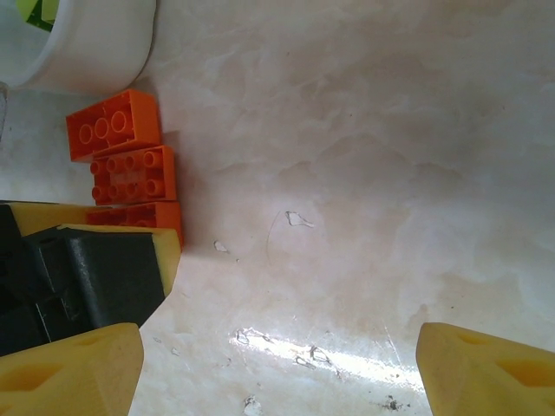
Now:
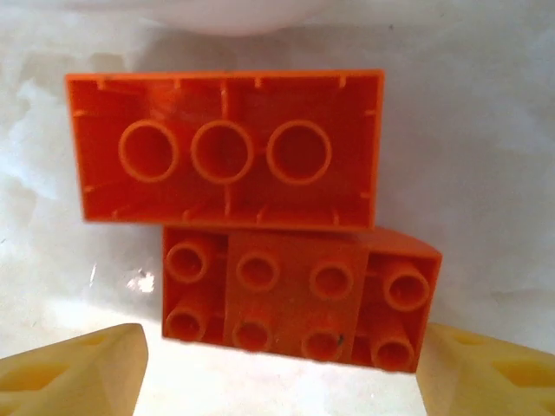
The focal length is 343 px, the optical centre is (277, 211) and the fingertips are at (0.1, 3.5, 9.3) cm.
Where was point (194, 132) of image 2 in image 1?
[95, 124]
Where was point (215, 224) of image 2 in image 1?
[100, 151]
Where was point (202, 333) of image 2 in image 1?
[101, 194]
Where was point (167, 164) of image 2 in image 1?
[90, 136]
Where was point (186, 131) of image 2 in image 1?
[93, 124]
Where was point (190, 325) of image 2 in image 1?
[97, 191]
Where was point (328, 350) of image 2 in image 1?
[133, 190]
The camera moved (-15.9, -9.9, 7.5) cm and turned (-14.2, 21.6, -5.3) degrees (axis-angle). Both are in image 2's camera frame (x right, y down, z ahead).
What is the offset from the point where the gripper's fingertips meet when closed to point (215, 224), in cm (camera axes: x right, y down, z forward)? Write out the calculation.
Match in image 1: (100, 151)
Lens distortion: small
With the camera's turn undone = (100, 151) rotated by (14.2, -21.6, 5.3) degrees = (-137, -19)
Shift in x = -137 - 215 = -352 px
Pixels from centre = -137 - 277 = -414 px
Depth = (focal length × move right - pixels from centre × move ahead) / shift = (343 × (-15.9) - (-414) × 7.5) / (-352) = (-5453.7 - (-3105)) / (-352) = -2348.7 / (-352) = 6.7 cm
Right of the camera = (x - centre x) × depth / focal length = (215 - 277) × 6.7 / 343 = -1.2 cm
Down from the camera = (y - centre y) × depth / focal length = (224 - 211) × 6.7 / 343 = 0.3 cm
From the fingertips = (right, down, depth) - fingertips = (-1.2, 0.3, 6.7) - (0.1, 3.5, 9.3) = (-1.3, -3.2, -2.6) cm
Between the fingers? no
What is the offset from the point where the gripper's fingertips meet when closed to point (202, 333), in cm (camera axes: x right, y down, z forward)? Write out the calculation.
Match in image 1: (101, 194)
Lens distortion: small
With the camera's turn undone = (101, 194) rotated by (14.2, -21.6, 5.3) degrees = (-127, 50)
Shift in x = -127 - 202 = -329 px
Pixels from centre = -127 - 277 = -404 px
Depth = (focal length × move right - pixels from centre × move ahead) / shift = (343 × (-15.9) - (-404) × 7.5) / (-329) = (-5453.7 - (-3030)) / (-329) = -2423.7 / (-329) = 7.4 cm
Right of the camera = (x - centre x) × depth / focal length = (202 - 277) × 7.4 / 343 = -1.6 cm
Down from the camera = (y - centre y) × depth / focal length = (333 - 211) × 7.4 / 343 = 2.6 cm
From the fingertips = (right, down, depth) - fingertips = (-1.6, 2.6, 7.4) - (0.1, 3.5, 9.3) = (-1.7, -0.9, -1.9) cm
Between the fingers? maybe
